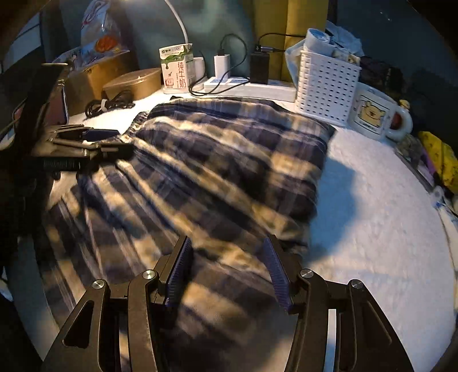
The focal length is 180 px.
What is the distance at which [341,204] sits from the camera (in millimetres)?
150

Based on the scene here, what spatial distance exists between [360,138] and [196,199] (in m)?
0.281

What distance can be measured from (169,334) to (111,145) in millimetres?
176

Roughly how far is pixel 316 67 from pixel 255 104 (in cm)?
15.1

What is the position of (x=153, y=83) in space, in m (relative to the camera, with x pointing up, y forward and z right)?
(0.284, 0.358, -0.192)

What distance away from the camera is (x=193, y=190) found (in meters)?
0.132

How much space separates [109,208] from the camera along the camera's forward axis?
0.126 m

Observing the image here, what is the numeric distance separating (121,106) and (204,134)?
1.126ft

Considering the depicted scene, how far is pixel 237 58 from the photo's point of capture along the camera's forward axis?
0.972ft

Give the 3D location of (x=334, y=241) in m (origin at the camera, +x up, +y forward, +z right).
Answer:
(-0.041, 0.127, 0.091)

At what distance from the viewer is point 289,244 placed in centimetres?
11.0

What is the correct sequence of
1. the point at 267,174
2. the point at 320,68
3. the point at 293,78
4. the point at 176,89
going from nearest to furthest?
the point at 267,174
the point at 320,68
the point at 293,78
the point at 176,89

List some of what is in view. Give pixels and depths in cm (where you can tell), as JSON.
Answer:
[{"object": "white perforated basket", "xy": [326, 88], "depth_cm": 20.7}, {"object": "mug", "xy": [375, 114]}, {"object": "coiled black cable", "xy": [109, 104]}, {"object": "milk carton", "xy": [178, 69], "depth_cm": 30.6}, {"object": "pants", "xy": [223, 172], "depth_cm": 13.2}]

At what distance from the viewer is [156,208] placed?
0.427 feet

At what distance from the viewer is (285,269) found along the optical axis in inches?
3.10

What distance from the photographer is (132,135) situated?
18.7 centimetres

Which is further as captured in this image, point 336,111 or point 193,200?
point 336,111

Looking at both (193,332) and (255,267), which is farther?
(255,267)
